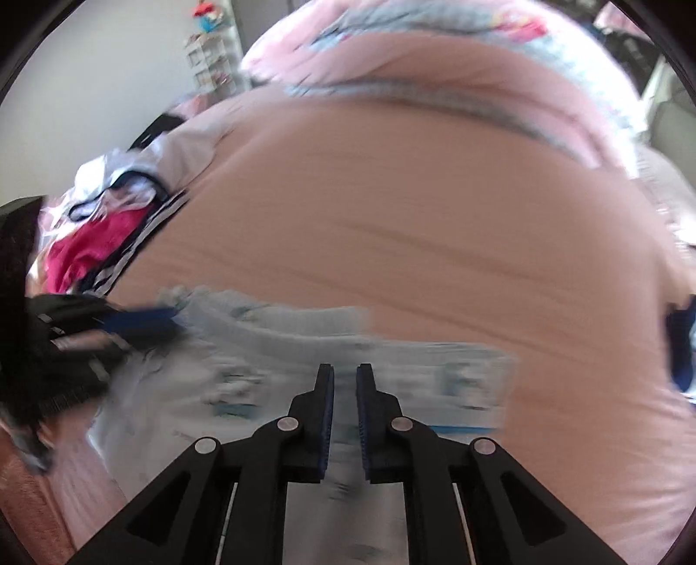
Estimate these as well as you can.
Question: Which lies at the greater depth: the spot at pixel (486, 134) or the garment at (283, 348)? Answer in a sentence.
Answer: The spot at pixel (486, 134) is deeper.

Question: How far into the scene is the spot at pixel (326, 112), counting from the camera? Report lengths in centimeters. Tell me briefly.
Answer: Estimated at 45.9 cm.

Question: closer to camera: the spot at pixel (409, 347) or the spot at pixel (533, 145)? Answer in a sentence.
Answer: I'd say the spot at pixel (409, 347).

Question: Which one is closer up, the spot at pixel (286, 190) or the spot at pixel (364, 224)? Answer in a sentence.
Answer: I'd say the spot at pixel (364, 224).

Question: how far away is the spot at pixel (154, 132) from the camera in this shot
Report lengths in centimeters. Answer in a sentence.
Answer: I'd estimate 122.7 cm.

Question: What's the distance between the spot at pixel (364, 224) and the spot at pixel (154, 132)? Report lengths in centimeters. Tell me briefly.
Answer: Approximately 200.8 cm.

